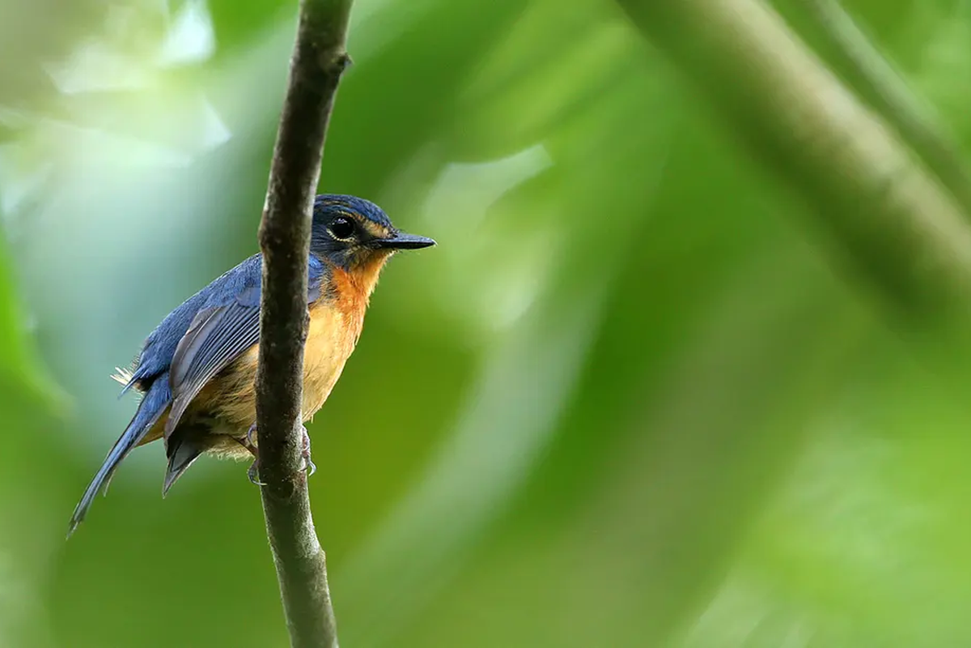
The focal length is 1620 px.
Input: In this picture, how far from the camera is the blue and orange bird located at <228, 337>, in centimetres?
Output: 44.6
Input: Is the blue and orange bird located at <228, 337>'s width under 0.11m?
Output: yes
